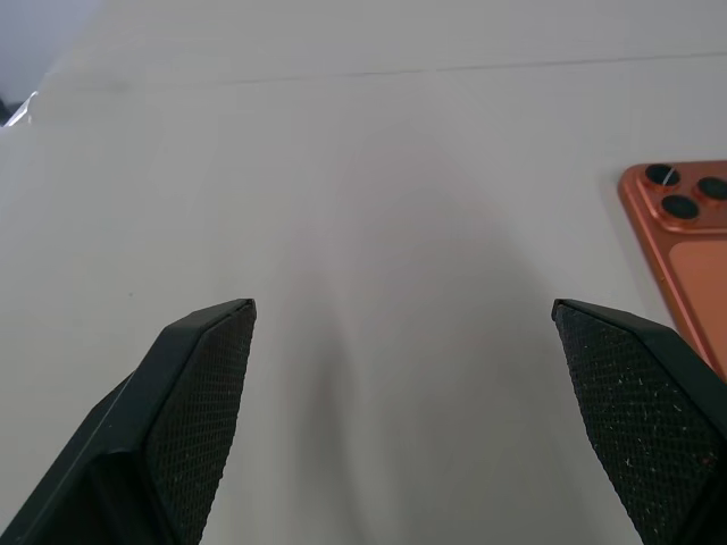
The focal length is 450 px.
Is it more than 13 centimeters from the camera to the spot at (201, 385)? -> No
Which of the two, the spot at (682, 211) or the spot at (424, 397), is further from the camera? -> The spot at (682, 211)
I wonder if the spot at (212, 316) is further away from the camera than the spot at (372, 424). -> No
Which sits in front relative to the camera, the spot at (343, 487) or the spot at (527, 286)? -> The spot at (343, 487)
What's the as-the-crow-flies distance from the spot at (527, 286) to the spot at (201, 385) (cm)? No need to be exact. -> About 13 centimeters
